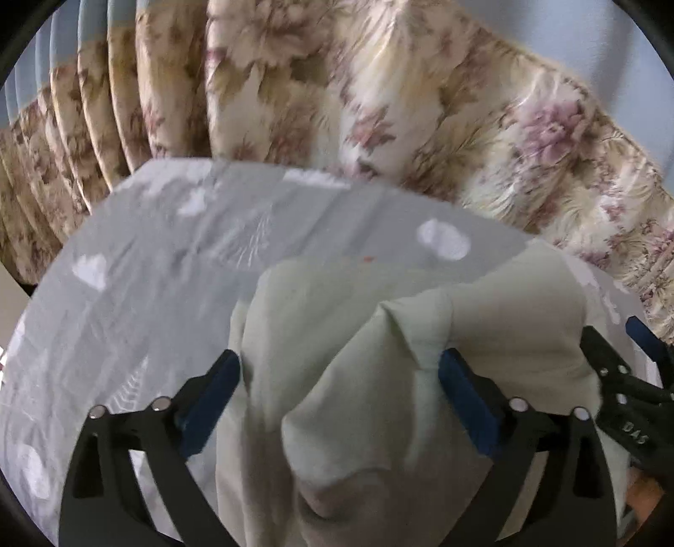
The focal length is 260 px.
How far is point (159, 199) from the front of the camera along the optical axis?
242 mm

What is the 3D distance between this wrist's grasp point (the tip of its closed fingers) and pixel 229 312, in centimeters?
8.8

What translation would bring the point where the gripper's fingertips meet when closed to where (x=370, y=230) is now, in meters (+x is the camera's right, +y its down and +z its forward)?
(0.032, -0.079, 0.110)

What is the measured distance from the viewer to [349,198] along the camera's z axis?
267mm

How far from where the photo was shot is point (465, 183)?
0.39 m

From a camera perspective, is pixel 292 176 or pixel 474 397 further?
pixel 292 176

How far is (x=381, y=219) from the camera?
9.96 inches

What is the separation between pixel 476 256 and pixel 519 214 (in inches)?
8.21

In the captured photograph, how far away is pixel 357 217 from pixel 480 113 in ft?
0.91

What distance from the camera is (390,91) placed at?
0.22 metres

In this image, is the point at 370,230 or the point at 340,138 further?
the point at 340,138

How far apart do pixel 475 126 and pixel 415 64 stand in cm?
18.3

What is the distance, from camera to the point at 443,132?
30.8 centimetres

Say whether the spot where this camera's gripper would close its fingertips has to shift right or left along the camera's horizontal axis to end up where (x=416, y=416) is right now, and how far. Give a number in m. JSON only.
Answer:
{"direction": "right", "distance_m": 0.034}

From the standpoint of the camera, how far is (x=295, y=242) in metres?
0.22

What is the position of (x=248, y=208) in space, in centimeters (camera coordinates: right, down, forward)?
(-8.9, -6.9, 24.2)

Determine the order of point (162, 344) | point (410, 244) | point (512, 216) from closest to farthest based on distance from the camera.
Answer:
point (162, 344) → point (410, 244) → point (512, 216)

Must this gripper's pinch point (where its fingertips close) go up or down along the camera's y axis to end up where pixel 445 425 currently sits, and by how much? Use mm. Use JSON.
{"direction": "down", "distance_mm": 30}

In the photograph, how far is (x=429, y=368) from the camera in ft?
0.35

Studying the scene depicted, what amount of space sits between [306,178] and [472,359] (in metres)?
0.26

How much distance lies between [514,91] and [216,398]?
18.10 inches

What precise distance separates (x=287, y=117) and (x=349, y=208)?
217 mm

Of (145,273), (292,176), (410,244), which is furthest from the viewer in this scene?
(292,176)

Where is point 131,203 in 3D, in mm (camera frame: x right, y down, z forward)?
(-254, -90, 234)

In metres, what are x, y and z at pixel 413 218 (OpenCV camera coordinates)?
(0.080, -0.062, 0.260)

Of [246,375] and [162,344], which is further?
[162,344]

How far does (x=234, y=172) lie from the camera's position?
283mm
